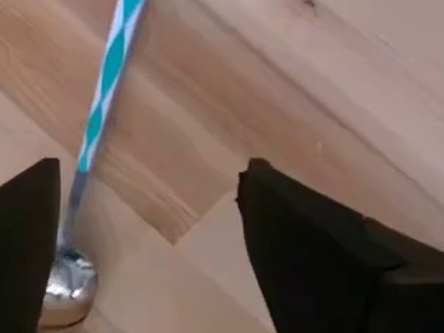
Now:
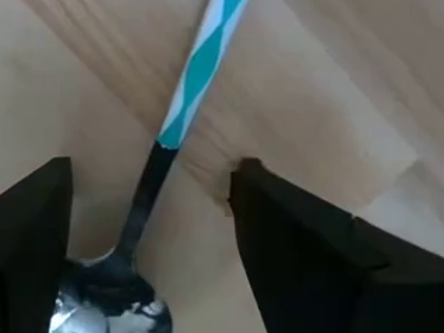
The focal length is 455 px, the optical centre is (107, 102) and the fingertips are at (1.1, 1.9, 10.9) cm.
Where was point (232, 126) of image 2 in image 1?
[129, 157]
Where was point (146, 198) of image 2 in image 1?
[74, 201]
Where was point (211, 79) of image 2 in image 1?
[101, 128]
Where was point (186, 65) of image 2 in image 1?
[87, 122]
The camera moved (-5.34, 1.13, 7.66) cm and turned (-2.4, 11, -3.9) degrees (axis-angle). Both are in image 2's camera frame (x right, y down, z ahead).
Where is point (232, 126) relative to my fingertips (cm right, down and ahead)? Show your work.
In image 1: (129, 157)
Lens distortion: small
Without the rotation = (129, 157) rotated by (2.4, -11, 3.9) degrees = (38, 137)
Shift in x = 38 - 232 = -194 px
Pixels from centre = 38 - 107 = -69 px
Depth = (focal length * move right - pixels from centre * move ahead) / shift = (455 * (-5.34) - (-69) * 7.66) / (-194) = (-2429.7 - (-528.54)) / (-194) = -1901.16 / (-194) = 9.8 cm
Right of the camera = (x - centre x) * depth / focal length = (232 - 107) * 9.8 / 455 = 2.7 cm
Down from the camera = (y - centre y) * depth / focal length = (126 - 102) * 9.8 / 455 = 0.5 cm
Offset = (right, down, depth) - fingertips = (2.7, 0.5, 9.8) - (1.1, 1.9, 10.9) = (1.6, -1.4, -1.1) cm
Between the fingers? maybe
